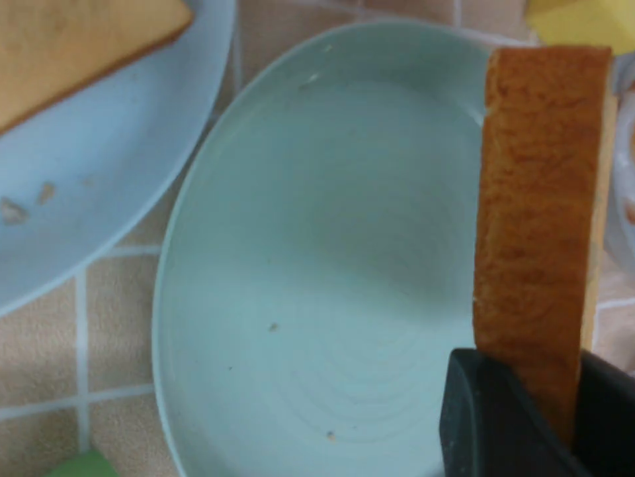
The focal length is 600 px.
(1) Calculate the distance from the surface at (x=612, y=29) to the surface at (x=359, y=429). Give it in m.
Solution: About 0.189 m.
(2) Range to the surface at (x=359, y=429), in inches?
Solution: 8.4 in, roughly.
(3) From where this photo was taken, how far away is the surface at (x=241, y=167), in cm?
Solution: Close to 17.9 cm.
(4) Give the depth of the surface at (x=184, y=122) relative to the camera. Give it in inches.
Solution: That's 6.2 in.
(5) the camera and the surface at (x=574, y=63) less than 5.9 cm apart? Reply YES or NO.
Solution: NO
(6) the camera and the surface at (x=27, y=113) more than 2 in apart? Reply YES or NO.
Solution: YES
